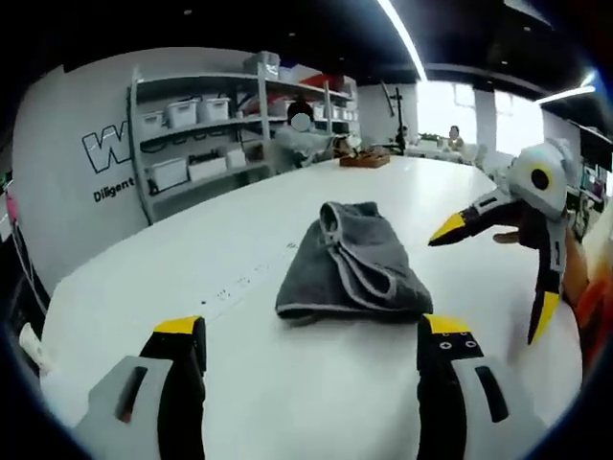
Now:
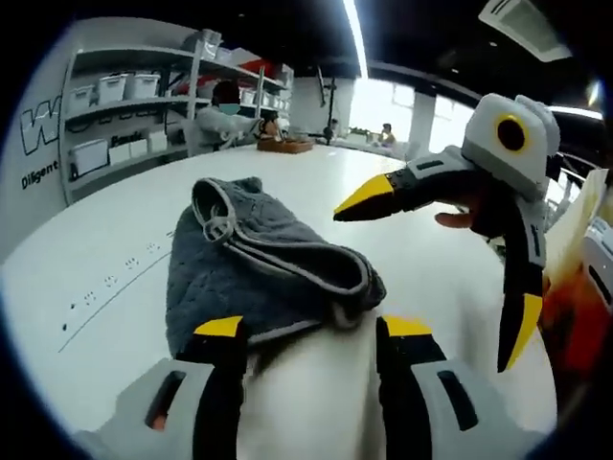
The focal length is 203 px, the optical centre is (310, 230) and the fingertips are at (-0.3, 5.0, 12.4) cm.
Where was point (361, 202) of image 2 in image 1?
[446, 233]
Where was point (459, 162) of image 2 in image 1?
[508, 197]
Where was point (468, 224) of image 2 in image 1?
[517, 240]
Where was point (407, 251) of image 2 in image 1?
[469, 260]
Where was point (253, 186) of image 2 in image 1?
[368, 209]
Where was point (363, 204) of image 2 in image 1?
[447, 234]
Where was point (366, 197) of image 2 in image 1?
[448, 230]
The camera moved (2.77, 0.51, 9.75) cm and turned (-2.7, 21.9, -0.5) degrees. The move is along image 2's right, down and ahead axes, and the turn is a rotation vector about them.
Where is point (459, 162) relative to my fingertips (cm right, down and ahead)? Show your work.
Match in image 1: (508, 197)
Lens distortion: too large to triangulate
Depth ≈ 13.0 cm
Right of the camera ≈ 12.5 cm
Down from the camera ≈ -5.7 cm
Offset = (right, down, depth) - fingertips = (12.5, -5.7, 13.0) - (-0.3, 5.0, 12.4) = (12.8, -10.7, 0.6) cm
Is that point where the fingertips would close? no
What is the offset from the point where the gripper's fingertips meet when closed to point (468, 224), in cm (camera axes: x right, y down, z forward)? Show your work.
Match in image 1: (517, 240)
Lens distortion: too large to triangulate
Depth ≈ 16.1 cm
Right of the camera ≈ 16.2 cm
Down from the camera ≈ -0.5 cm
Offset = (right, down, depth) - fingertips = (16.2, -0.5, 16.1) - (-0.3, 5.0, 12.4) = (16.5, -5.5, 3.7) cm
Is that point where the fingertips would close? no
